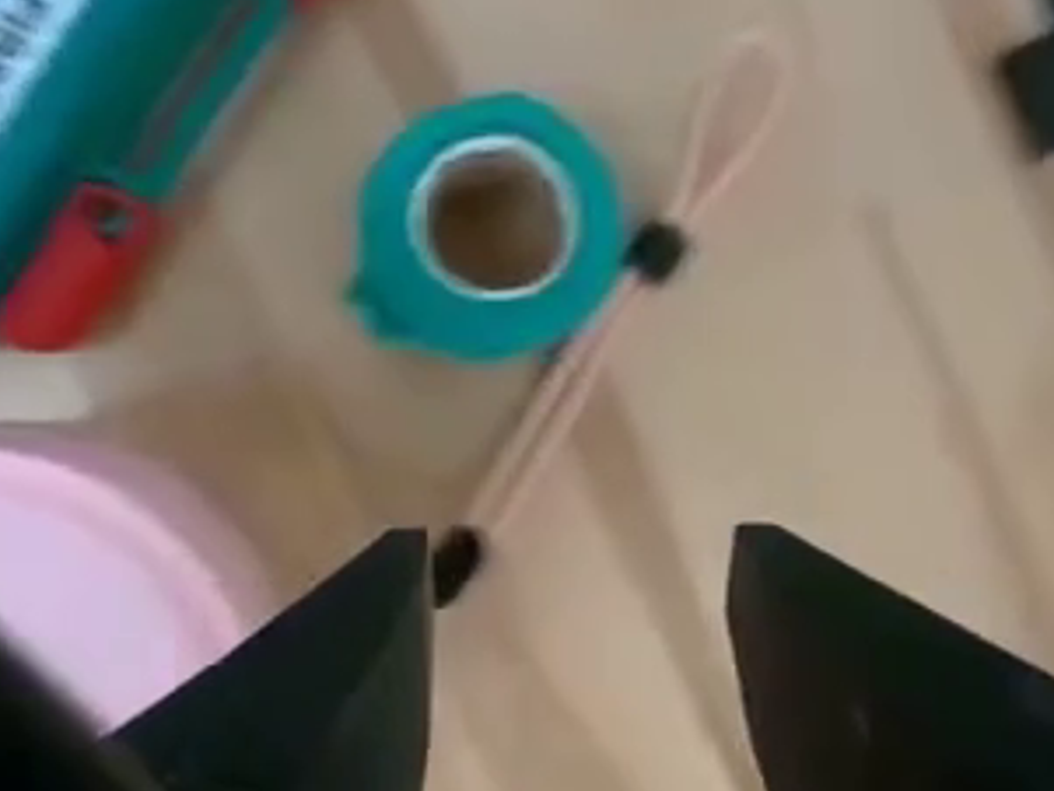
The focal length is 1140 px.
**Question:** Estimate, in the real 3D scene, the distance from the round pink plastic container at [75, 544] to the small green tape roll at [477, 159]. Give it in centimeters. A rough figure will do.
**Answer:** 10

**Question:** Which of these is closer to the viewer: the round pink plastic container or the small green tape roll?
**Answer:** round pink plastic container

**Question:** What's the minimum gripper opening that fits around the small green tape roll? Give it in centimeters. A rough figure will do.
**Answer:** 5

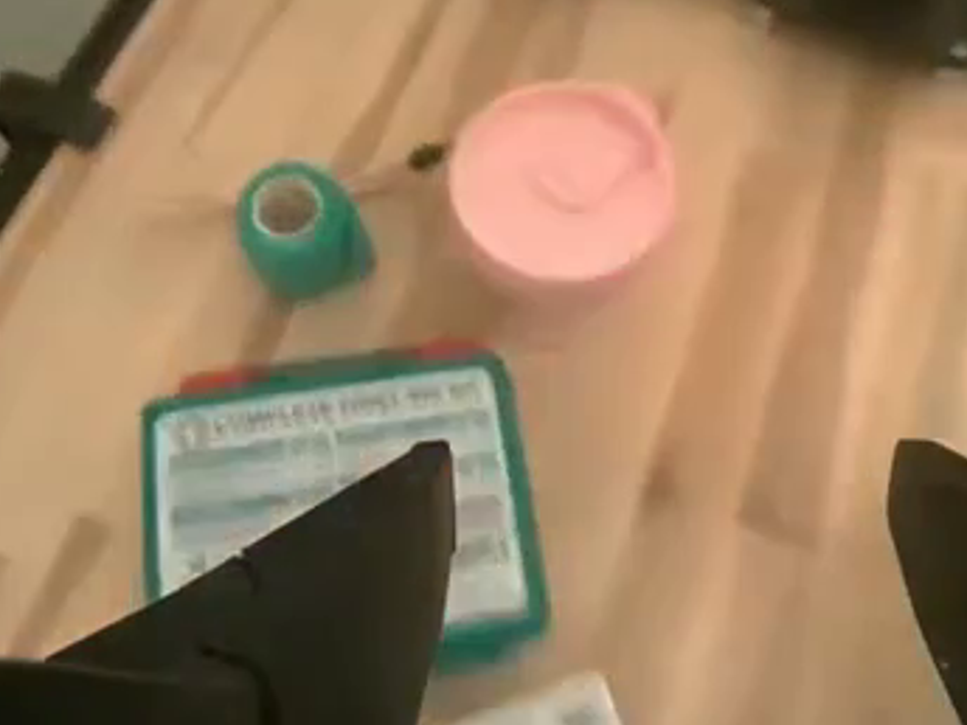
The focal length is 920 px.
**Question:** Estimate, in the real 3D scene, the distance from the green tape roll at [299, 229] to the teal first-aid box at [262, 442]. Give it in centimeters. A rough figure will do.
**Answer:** 10

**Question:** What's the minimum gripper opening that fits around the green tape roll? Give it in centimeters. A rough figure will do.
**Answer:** 5

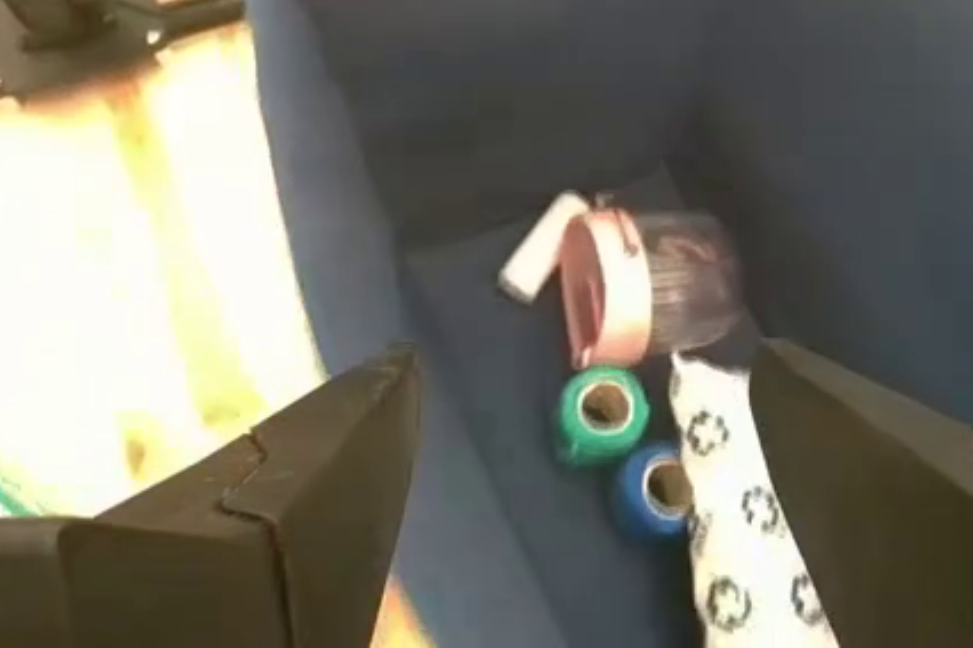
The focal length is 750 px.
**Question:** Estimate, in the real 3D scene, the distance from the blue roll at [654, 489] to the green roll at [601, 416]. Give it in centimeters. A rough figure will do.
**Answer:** 5

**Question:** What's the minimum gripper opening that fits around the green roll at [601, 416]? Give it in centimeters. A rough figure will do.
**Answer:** 5

